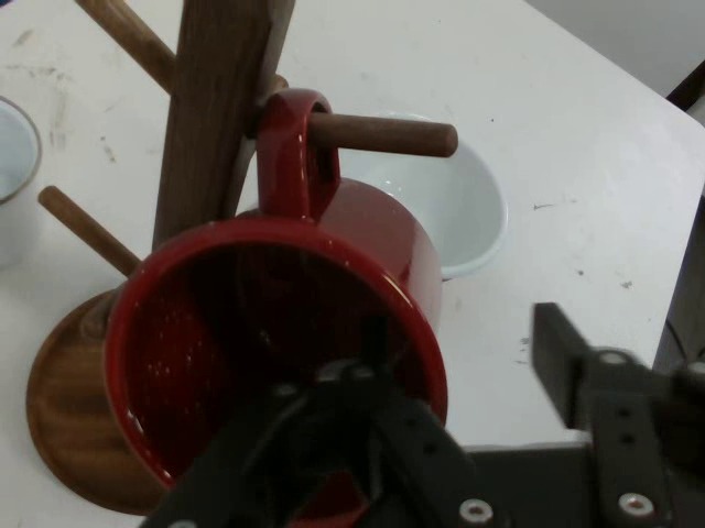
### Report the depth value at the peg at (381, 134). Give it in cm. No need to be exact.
Roughly 18cm.

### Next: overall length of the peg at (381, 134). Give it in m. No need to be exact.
Roughly 0.04m.

